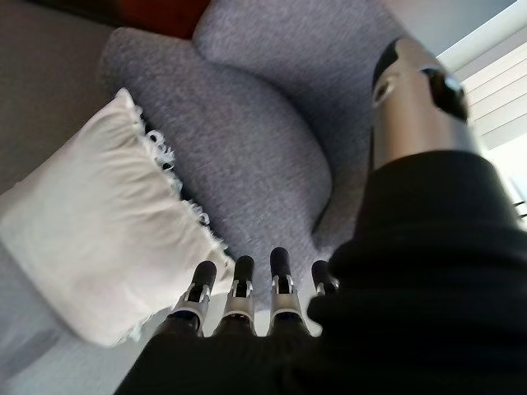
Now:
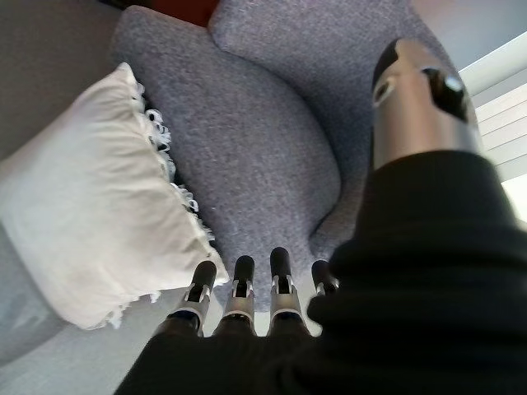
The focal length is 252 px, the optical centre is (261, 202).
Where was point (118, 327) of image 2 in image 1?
[138, 340]
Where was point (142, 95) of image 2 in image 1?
[141, 116]
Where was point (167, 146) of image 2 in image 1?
[171, 165]
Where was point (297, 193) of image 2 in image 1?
[296, 194]
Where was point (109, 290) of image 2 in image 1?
[133, 309]
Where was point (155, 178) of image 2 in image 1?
[168, 198]
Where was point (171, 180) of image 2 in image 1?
[181, 197]
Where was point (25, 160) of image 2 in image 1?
[31, 193]
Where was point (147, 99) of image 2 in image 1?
[146, 120]
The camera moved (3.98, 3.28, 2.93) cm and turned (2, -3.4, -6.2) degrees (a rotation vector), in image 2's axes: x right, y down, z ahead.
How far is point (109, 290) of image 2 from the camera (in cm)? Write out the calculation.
In image 1: (133, 309)
Lens distortion: small
With the camera's turn undone = (133, 309) rotated by (-2, 3.4, 6.2) degrees = (139, 303)
Disparity in x = 139 - 109 = 30 px
Pixels from centre = 139 - 261 = -122 px
Depth = (focal length * move right - pixels from centre * move ahead) / disparity = (252 * 3.98 - (-122) * 2.93) / 30 = (1002.96 - (-357.46)) / 30 = 1360.42 / 30 = 45.3 cm
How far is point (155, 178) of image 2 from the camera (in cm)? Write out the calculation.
In image 1: (168, 198)
Lens distortion: small
With the camera's turn undone = (168, 198) rotated by (-2, 3.4, 6.2) degrees = (185, 198)
Disparity in x = 185 - 155 = 30 px
Pixels from centre = 185 - 261 = -76 px
Depth = (focal length * move right - pixels from centre * move ahead) / disparity = (252 * 3.98 - (-76) * 2.93) / 30 = (1002.96 - (-222.68)) / 30 = 1225.64 / 30 = 40.9 cm
